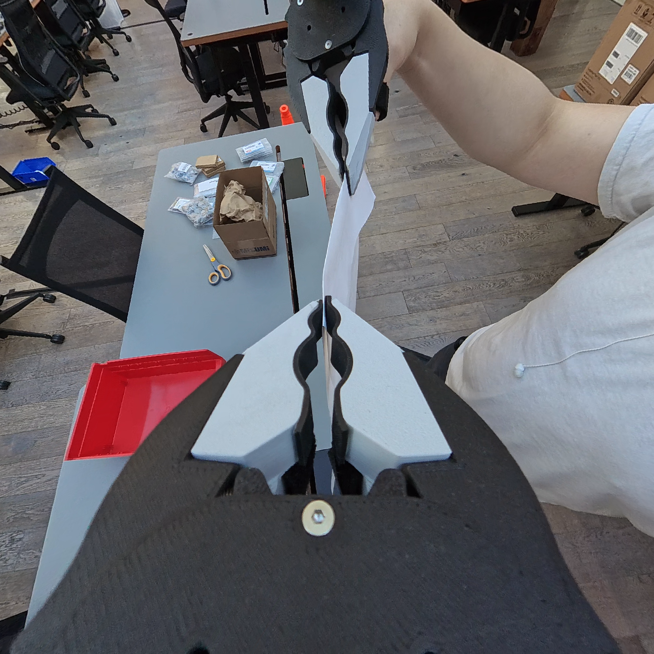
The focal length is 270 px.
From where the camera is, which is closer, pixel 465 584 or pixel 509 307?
pixel 465 584

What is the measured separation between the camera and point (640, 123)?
300 millimetres

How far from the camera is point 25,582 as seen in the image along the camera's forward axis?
128.5 centimetres

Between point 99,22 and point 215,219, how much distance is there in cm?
568.8

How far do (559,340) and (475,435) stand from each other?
1.326ft

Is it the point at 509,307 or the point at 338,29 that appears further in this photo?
the point at 509,307

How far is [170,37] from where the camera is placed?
3.79 m

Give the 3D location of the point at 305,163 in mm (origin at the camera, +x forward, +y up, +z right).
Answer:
(1220, 728, -98)

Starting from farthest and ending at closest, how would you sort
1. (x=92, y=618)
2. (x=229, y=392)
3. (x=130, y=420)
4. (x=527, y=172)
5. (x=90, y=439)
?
(x=130, y=420), (x=90, y=439), (x=527, y=172), (x=229, y=392), (x=92, y=618)

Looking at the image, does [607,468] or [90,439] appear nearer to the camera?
[607,468]

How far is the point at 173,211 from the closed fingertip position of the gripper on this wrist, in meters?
1.28

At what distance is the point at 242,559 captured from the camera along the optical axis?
1.78 inches

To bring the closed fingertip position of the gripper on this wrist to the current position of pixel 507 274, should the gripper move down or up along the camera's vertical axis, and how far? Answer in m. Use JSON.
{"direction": "up", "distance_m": 0.324}

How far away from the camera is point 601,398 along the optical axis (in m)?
0.31

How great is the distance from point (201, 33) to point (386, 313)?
2208mm

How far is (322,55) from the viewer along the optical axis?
0.766ft

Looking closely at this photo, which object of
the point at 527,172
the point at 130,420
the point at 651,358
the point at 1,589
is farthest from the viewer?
the point at 1,589

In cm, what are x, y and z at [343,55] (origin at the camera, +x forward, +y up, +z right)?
(23.6, 23.4, 1.4)

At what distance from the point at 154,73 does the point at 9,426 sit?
4.10m

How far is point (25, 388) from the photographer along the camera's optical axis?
67.89 inches

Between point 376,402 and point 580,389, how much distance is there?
394 millimetres

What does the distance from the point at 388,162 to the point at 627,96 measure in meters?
1.46

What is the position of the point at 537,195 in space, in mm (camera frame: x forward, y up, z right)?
(2001, 963, 1534)

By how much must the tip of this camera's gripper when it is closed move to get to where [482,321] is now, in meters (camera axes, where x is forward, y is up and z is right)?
(1.478, 0.017, 0.927)

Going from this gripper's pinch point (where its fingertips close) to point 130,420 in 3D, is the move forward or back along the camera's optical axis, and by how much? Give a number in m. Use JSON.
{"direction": "forward", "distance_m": 0.536}

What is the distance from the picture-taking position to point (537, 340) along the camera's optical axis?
399 millimetres

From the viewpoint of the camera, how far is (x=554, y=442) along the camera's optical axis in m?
0.37
